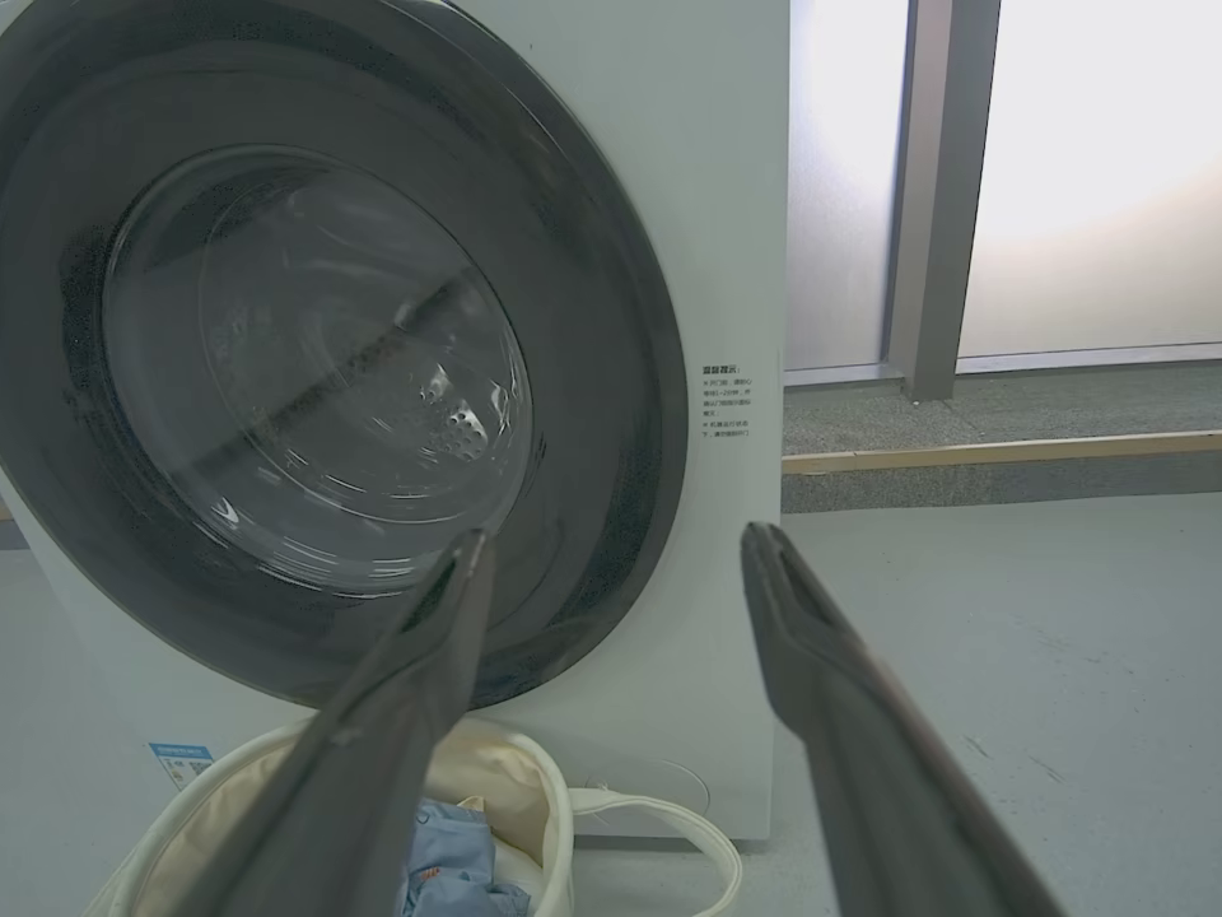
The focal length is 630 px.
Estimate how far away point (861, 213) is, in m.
1.30
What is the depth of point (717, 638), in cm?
47.1
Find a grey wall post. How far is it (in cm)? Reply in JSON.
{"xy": [945, 91], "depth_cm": 109.1}
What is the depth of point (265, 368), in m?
0.45
